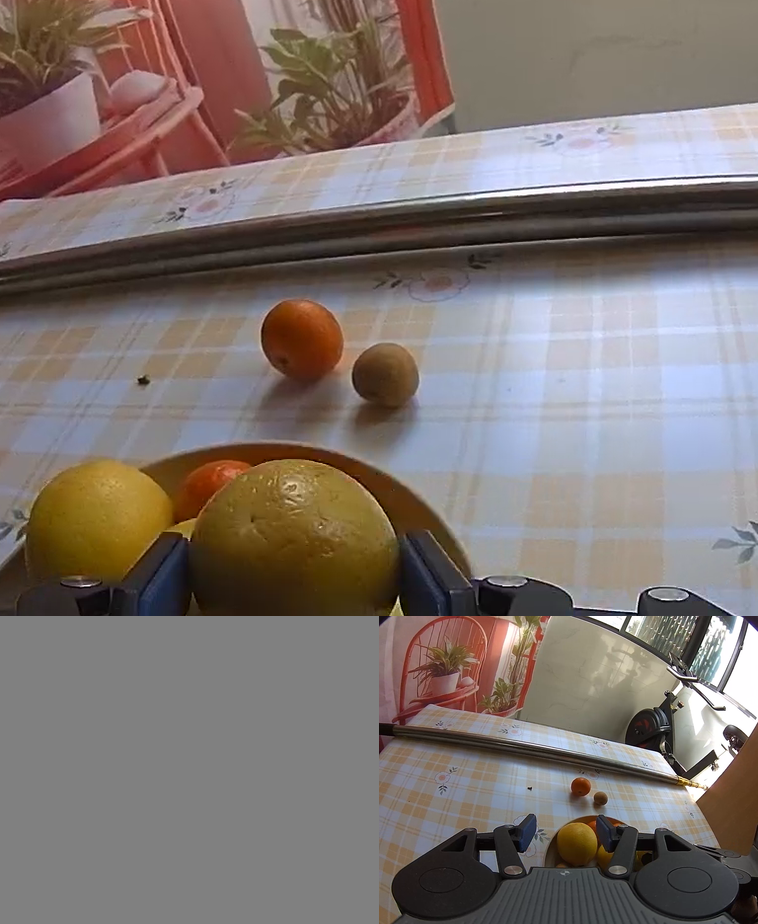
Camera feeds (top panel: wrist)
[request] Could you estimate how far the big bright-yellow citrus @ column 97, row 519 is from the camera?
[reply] 223 millimeters
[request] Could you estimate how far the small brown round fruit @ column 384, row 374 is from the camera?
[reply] 300 millimeters
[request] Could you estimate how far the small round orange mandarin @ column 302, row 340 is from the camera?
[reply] 320 millimeters
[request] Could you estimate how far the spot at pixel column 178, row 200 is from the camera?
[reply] 557 millimeters
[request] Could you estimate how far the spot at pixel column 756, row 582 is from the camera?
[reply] 200 millimeters
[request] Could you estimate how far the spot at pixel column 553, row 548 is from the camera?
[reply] 233 millimeters
